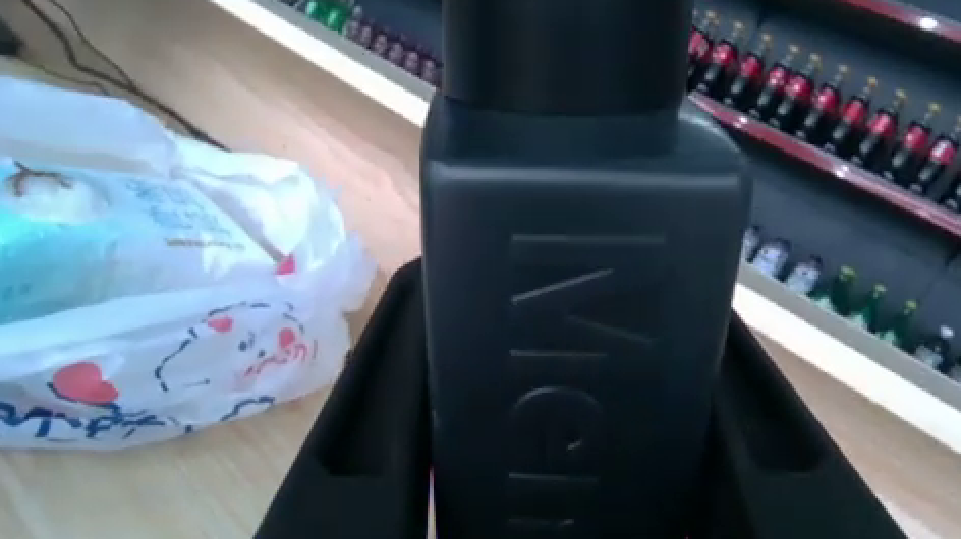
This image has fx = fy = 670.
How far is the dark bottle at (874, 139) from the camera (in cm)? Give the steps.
Actual span ≈ 24.1 cm
Edge pixels: (861, 166), (900, 90)
Span in the image = √((900 − 861)² + (166 − 90)²) = 85 px
Depth = focal length × actual span ÷ span in the image = 670 × 24.1 ÷ 85 = 190.0 cm
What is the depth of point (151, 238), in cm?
32.7
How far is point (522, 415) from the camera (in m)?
0.080
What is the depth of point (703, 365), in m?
0.077
